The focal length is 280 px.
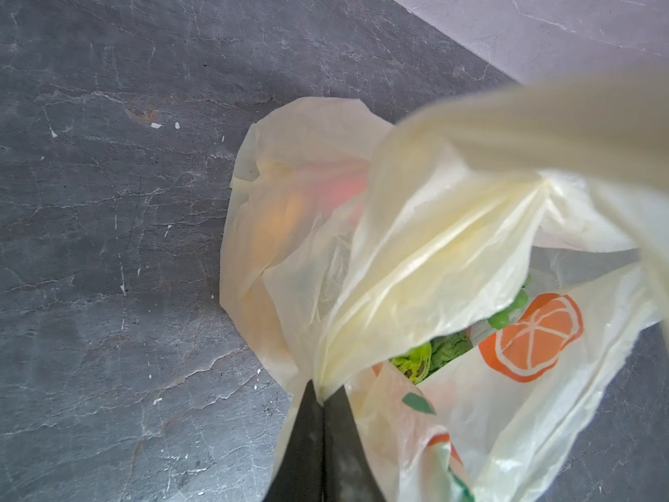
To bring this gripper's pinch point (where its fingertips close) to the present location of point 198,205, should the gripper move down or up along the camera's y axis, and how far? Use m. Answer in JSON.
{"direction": "up", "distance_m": 0.079}

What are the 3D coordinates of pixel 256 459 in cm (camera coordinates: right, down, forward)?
(-5.3, 13.1, 19.4)

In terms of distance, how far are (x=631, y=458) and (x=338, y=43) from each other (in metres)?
0.63

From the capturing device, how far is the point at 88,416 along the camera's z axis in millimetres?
159

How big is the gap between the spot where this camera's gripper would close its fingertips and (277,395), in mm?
128

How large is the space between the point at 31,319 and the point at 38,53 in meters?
0.16

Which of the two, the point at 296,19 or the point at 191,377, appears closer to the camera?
the point at 191,377

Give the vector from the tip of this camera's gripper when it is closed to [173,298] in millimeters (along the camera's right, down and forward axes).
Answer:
(-105, -17, 92)

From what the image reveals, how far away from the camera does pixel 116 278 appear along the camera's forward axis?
175 millimetres

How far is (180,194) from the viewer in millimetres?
202

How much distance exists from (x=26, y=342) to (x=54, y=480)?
0.229ft

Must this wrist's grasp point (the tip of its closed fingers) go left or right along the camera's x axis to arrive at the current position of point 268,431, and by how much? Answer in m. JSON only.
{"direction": "left", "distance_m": 0.043}

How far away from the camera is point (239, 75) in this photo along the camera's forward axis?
241mm

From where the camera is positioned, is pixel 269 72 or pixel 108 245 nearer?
pixel 108 245

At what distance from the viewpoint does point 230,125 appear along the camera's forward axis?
0.23 m

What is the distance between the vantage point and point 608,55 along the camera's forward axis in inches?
18.72

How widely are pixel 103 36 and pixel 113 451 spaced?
0.858 ft

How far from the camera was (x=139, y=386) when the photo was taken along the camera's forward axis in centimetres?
17.1

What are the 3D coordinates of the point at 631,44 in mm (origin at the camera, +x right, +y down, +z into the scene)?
(478, -312, 455)

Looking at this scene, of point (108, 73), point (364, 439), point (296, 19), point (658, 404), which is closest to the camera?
point (364, 439)

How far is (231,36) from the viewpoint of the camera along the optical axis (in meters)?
0.24

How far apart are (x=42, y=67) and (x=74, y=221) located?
102mm

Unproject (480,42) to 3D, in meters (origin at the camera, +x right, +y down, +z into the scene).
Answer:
(0.235, -0.316, 0.450)

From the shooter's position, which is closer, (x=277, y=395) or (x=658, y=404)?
(x=277, y=395)

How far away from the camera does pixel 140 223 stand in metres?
0.19

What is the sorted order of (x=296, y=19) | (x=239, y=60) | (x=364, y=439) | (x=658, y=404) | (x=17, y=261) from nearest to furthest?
(x=364, y=439)
(x=17, y=261)
(x=239, y=60)
(x=296, y=19)
(x=658, y=404)

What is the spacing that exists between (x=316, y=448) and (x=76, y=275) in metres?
0.18
